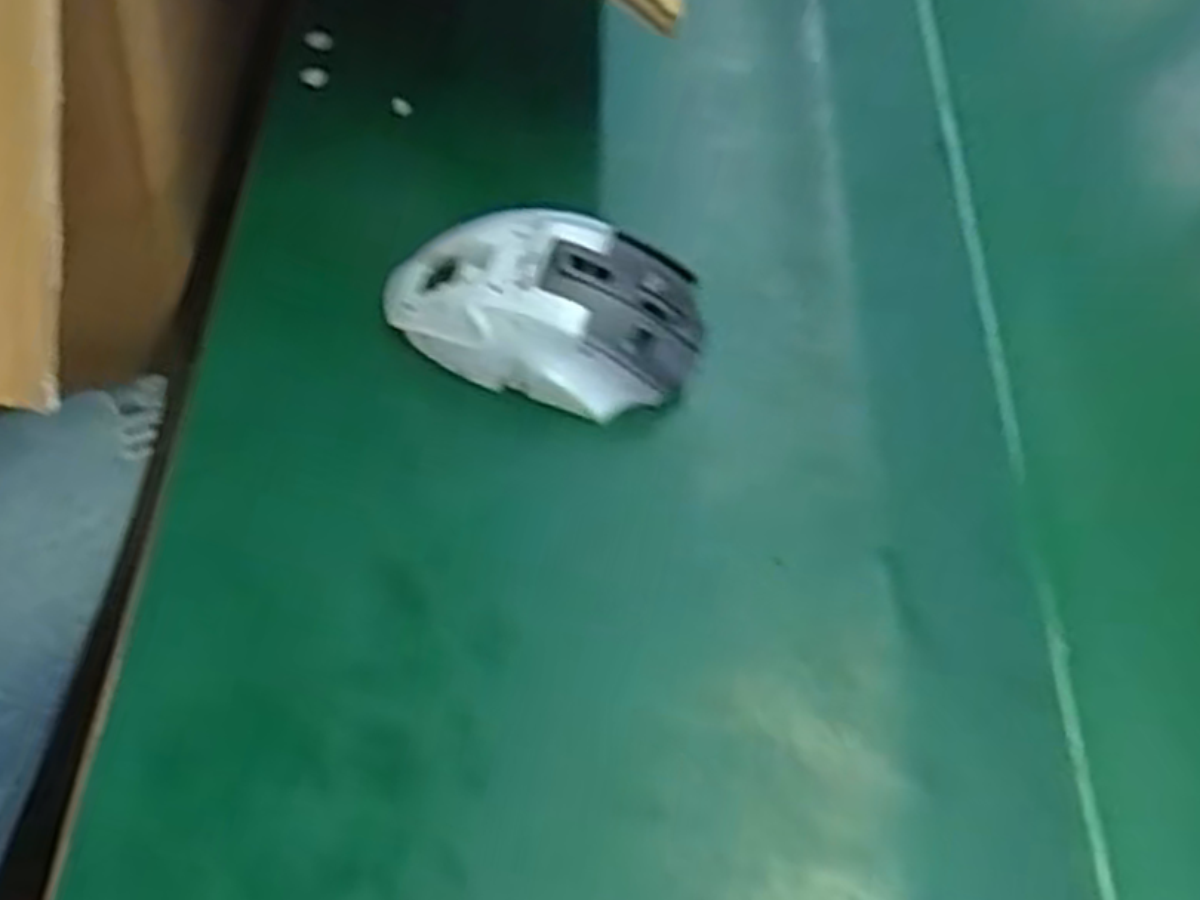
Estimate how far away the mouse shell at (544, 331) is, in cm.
42.9
